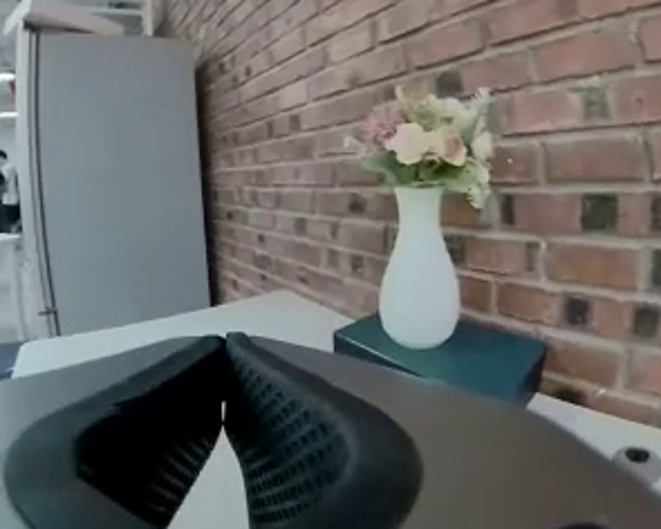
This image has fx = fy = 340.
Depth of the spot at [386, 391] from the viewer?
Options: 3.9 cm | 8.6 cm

8.6 cm

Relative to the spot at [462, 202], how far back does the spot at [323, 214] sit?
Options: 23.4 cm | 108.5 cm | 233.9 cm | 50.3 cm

23.4 cm

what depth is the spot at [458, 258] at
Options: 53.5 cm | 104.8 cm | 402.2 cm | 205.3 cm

53.5 cm

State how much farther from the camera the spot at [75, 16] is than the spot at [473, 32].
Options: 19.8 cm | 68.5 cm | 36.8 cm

19.8 cm

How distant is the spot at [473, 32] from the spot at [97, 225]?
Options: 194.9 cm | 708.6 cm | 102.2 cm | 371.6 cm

102.2 cm

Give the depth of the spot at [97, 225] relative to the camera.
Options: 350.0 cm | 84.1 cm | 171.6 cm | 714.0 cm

84.1 cm

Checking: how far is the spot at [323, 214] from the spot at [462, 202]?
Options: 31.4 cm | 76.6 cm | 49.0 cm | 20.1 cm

31.4 cm

